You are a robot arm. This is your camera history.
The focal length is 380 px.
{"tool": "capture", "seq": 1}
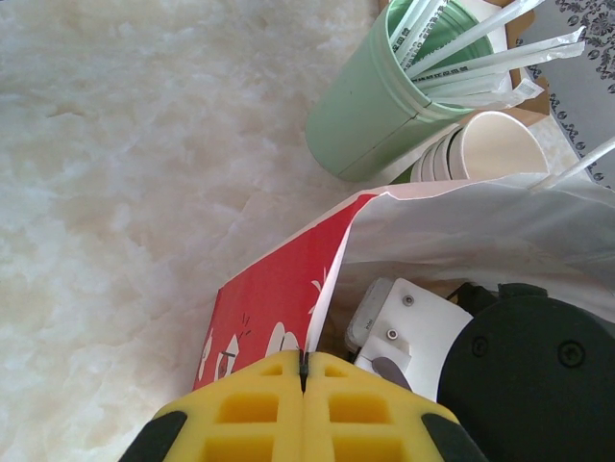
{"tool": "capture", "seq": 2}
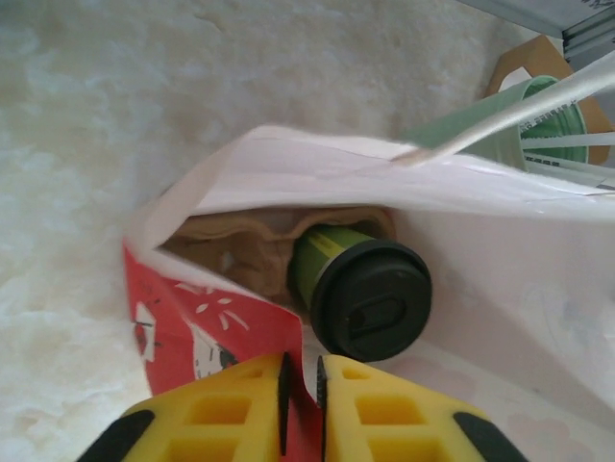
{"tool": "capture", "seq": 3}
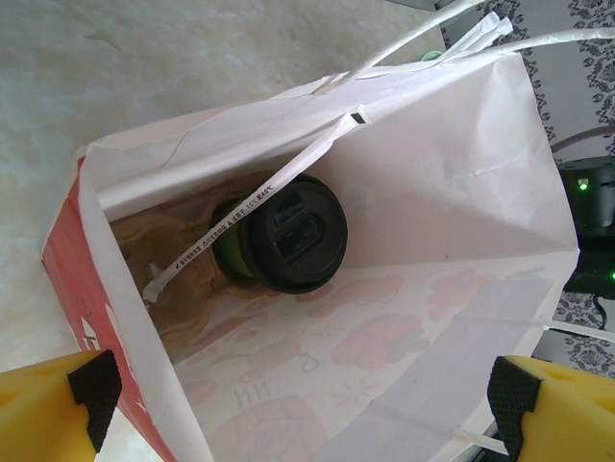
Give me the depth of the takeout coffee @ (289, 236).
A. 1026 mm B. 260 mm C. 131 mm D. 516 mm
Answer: B. 260 mm
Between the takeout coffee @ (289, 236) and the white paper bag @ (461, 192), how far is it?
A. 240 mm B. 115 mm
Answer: B. 115 mm
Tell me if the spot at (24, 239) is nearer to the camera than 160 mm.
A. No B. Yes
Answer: A. No
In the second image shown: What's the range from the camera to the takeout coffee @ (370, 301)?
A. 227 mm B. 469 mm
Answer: A. 227 mm
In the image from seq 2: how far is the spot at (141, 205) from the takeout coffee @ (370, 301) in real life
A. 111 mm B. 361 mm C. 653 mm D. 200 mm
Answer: D. 200 mm
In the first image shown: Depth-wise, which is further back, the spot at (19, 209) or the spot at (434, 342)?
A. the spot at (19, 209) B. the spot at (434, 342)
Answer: A. the spot at (19, 209)
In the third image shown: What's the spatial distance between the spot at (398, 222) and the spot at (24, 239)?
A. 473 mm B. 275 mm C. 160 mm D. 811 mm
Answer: B. 275 mm
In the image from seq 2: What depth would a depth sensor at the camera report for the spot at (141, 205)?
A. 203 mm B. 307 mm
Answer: B. 307 mm
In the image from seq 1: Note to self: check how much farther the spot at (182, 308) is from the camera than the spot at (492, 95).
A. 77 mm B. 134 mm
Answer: A. 77 mm
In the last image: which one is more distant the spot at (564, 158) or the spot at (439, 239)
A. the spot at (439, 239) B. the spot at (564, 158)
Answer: B. the spot at (564, 158)
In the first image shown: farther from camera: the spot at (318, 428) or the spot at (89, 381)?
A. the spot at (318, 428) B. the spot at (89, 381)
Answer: B. the spot at (89, 381)
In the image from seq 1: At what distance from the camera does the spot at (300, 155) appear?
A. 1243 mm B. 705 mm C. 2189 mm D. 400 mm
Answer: D. 400 mm
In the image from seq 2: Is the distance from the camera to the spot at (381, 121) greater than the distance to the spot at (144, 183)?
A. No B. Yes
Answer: B. Yes
